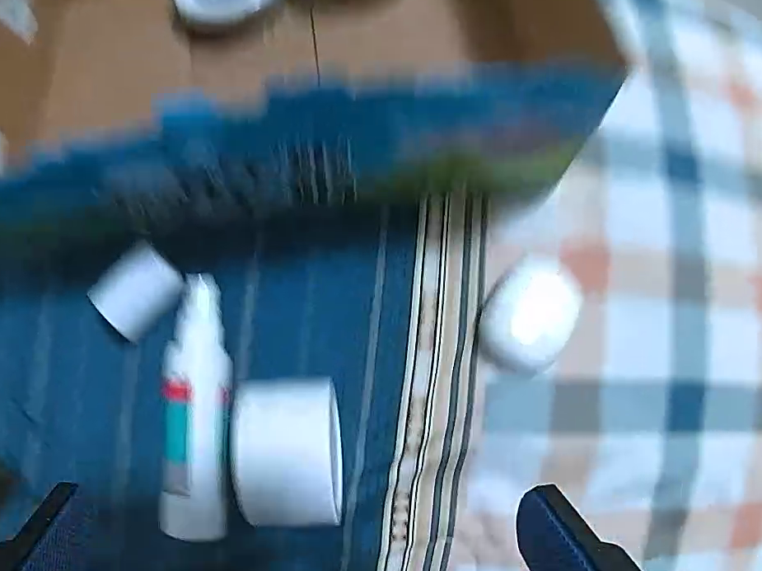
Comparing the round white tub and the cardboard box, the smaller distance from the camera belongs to the round white tub.
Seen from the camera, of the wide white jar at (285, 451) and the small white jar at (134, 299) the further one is the small white jar.
